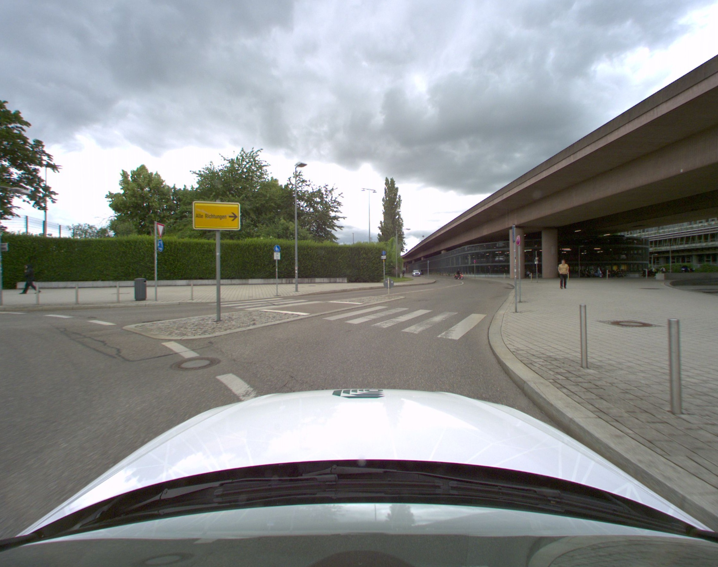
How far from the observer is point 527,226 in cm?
4742

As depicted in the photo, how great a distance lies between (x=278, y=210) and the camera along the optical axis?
1361 inches

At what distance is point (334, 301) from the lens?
14.5 metres

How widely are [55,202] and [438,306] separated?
108 feet

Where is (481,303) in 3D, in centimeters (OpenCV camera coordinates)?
(537, 84, 1372)

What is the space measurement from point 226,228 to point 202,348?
13.9 feet

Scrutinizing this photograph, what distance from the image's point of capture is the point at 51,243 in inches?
888

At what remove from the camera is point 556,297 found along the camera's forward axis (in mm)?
14622

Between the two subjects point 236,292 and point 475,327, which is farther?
point 236,292

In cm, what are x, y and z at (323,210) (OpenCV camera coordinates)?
(-368, -736, 3122)

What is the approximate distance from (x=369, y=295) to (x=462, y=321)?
9.52 meters

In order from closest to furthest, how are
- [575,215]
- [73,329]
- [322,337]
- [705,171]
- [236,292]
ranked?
[322,337]
[73,329]
[236,292]
[705,171]
[575,215]

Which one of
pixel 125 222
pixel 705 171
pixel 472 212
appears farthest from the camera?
pixel 472 212

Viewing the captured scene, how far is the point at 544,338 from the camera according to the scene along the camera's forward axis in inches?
256

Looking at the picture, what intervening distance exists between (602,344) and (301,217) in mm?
33047

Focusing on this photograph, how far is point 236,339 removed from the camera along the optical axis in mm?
6817

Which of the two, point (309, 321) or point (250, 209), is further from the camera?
point (250, 209)

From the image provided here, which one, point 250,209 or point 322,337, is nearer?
point 322,337

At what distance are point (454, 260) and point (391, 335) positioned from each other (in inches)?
2834

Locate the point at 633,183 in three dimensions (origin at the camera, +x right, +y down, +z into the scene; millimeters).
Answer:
(22188, -8065, 25213)

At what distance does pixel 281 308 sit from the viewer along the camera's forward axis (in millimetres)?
12040

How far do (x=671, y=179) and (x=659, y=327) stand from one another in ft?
78.8

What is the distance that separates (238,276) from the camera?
2724 cm
